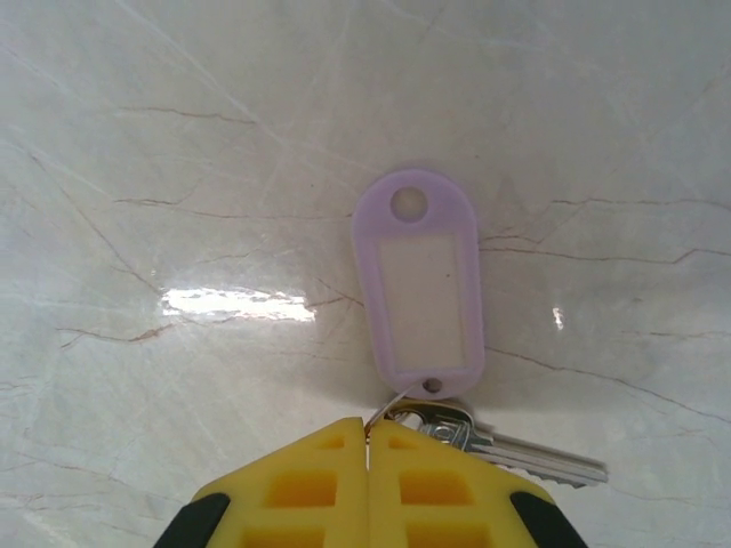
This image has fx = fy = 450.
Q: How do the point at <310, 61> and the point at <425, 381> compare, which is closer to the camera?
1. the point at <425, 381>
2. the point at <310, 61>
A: 2
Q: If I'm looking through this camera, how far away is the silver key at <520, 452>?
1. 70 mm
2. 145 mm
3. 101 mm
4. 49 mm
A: 3
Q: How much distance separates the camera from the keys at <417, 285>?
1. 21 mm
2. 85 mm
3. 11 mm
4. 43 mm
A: 2
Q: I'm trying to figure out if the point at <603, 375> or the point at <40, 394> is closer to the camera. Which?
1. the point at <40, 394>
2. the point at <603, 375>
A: 2
